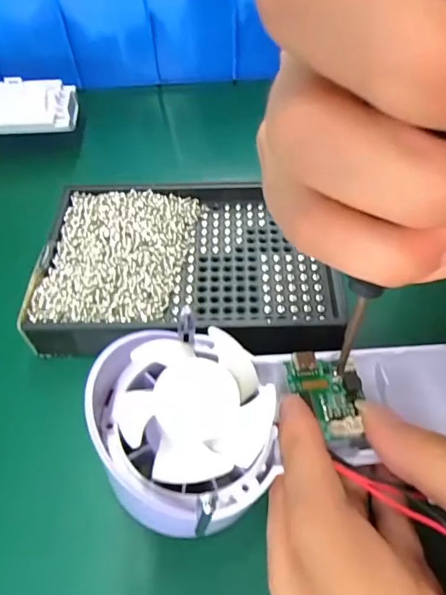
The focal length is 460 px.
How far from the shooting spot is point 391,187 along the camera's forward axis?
0.413 ft

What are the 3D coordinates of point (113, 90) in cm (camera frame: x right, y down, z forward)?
(-7.9, -15.1, 33.1)

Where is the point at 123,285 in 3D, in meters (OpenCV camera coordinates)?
(-0.045, -0.005, 0.205)

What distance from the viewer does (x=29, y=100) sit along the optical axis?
11.19 inches

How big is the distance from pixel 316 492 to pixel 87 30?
1.011 ft

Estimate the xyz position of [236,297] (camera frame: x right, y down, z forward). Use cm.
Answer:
(0.6, 0.0, 20.8)

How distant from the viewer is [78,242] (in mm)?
218

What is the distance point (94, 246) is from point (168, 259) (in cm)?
3.5

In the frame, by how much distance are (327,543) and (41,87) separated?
11.44 inches

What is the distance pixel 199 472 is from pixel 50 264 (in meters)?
0.127

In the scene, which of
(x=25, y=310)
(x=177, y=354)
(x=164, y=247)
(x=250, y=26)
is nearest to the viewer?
(x=177, y=354)

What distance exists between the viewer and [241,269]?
218 mm

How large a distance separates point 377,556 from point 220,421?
0.176ft

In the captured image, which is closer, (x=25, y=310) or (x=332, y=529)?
(x=332, y=529)

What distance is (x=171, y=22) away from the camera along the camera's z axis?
0.973 ft

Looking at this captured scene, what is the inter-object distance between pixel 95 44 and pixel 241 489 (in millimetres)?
295

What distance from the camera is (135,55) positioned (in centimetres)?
31.3

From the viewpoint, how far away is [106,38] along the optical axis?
302 mm

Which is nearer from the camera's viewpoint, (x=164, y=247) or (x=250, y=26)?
(x=164, y=247)

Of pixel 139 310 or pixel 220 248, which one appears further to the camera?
pixel 220 248

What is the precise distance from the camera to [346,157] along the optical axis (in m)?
0.134

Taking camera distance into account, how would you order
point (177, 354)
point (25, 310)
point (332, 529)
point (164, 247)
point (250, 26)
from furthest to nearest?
point (250, 26) > point (164, 247) > point (25, 310) > point (177, 354) > point (332, 529)

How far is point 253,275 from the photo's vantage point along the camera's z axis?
21.5cm
